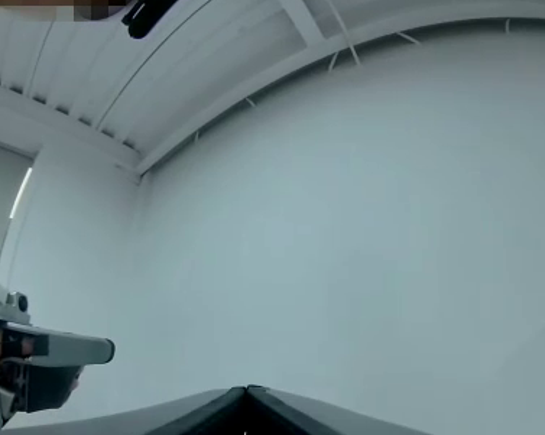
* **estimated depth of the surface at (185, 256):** 4.6 ft
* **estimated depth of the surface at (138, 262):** 5.6 ft
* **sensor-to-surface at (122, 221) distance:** 6.2 ft
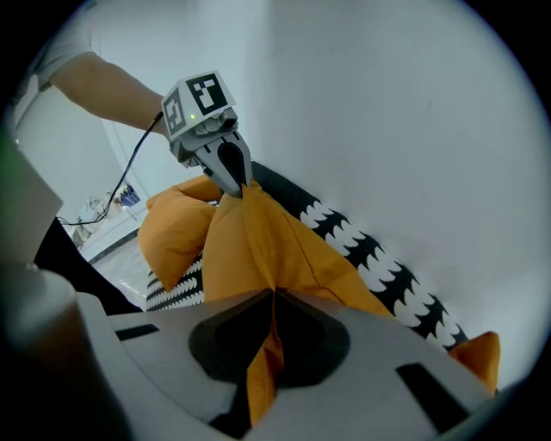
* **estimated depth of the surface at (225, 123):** 0.5 ft
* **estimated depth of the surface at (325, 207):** 0.8 ft
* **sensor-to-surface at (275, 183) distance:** 1.1 ft
